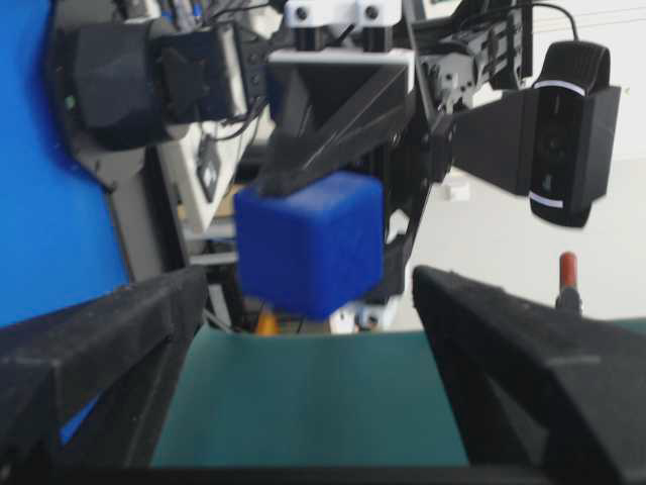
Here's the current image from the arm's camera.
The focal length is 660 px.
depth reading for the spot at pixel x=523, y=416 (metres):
0.122
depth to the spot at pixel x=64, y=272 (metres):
0.606
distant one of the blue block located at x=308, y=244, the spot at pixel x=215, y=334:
spot at pixel x=215, y=334
